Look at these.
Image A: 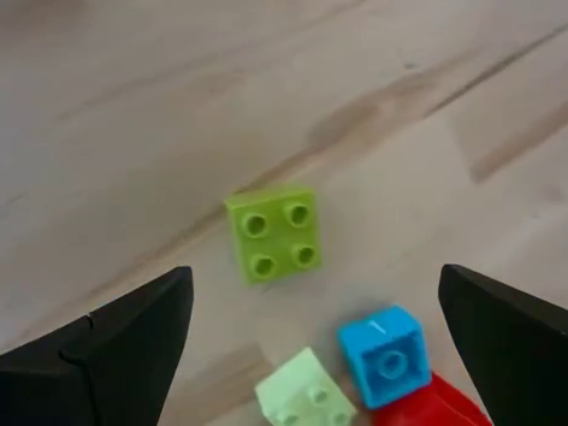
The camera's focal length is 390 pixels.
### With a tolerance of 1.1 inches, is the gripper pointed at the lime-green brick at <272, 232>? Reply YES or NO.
YES

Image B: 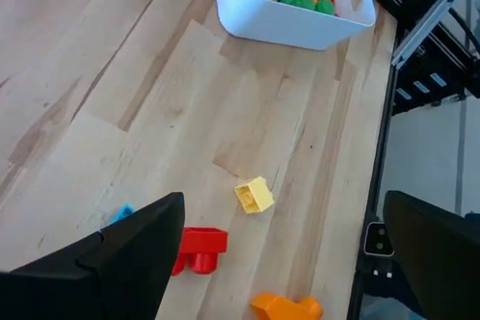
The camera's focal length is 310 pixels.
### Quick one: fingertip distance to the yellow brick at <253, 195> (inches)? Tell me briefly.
Something like 8.1 inches.

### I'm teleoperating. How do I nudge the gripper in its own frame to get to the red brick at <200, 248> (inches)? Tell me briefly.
2.4 inches left, 4.7 inches down and 5.2 inches forward.

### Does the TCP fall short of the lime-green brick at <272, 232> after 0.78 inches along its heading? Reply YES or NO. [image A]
YES

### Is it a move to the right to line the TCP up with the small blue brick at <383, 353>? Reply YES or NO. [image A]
YES

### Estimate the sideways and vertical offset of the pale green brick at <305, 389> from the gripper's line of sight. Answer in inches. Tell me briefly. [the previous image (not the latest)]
Approximately 0.0 inches left and 2.8 inches down.

